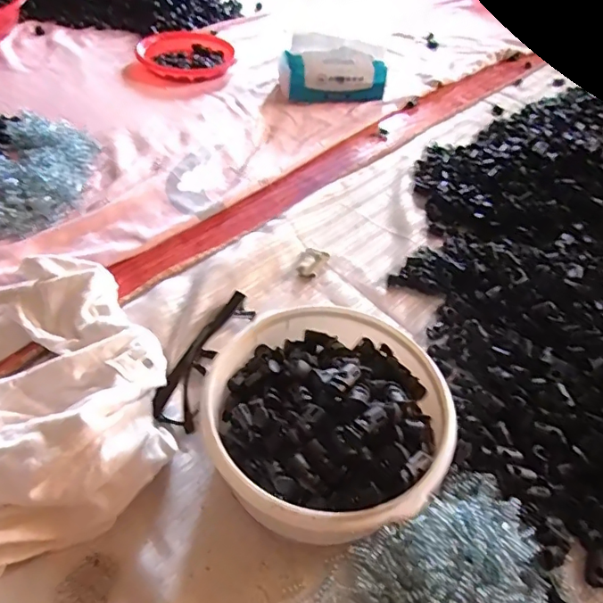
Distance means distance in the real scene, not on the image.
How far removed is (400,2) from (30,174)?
3.386ft

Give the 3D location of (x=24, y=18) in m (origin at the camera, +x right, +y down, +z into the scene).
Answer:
(-0.557, -0.569, 1.019)

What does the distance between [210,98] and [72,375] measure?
21.40 inches

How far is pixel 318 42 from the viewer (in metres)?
0.772

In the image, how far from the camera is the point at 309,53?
0.772 m

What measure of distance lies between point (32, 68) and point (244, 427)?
84.3 centimetres

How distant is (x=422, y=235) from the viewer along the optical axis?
57.0cm

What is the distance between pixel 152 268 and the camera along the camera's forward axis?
1.694ft

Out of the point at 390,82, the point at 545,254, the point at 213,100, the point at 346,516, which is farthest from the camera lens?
the point at 390,82

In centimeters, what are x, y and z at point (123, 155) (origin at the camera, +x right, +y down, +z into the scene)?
(-22.7, -18.6, 64.8)

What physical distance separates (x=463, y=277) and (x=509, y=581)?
276mm

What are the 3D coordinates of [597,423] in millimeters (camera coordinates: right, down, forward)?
(222, 91, 380)

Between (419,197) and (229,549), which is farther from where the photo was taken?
(419,197)

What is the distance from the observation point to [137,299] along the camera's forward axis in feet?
1.543

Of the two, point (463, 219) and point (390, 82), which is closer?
point (463, 219)

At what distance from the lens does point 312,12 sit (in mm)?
1174

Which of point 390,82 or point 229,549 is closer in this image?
point 229,549

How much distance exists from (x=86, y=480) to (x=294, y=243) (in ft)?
1.019

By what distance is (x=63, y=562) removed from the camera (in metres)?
0.320

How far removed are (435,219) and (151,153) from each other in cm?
36.7

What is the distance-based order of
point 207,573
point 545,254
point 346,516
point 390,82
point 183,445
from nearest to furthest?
point 346,516 < point 207,573 < point 183,445 < point 545,254 < point 390,82

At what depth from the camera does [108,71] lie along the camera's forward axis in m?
0.831

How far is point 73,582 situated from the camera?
310mm
